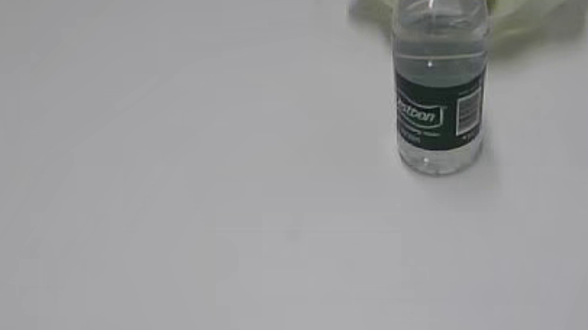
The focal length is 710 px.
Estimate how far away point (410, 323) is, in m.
0.402
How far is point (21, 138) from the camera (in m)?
0.517
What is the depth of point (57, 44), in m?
0.596
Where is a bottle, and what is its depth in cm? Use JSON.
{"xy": [441, 12], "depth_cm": 40.5}
